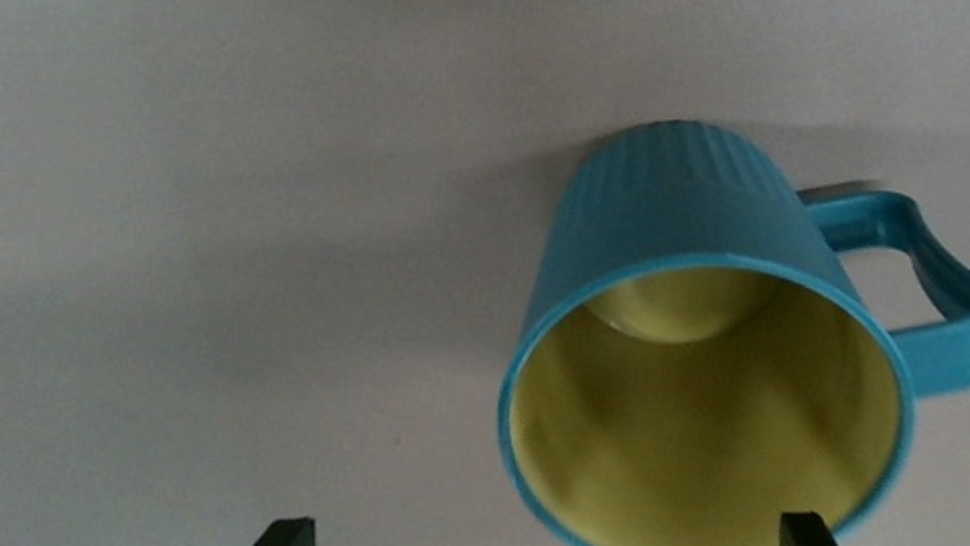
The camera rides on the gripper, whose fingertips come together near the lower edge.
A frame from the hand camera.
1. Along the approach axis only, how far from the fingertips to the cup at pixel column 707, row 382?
Approximately 0.068 meters.
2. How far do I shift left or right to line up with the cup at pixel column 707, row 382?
About 0.042 meters right.
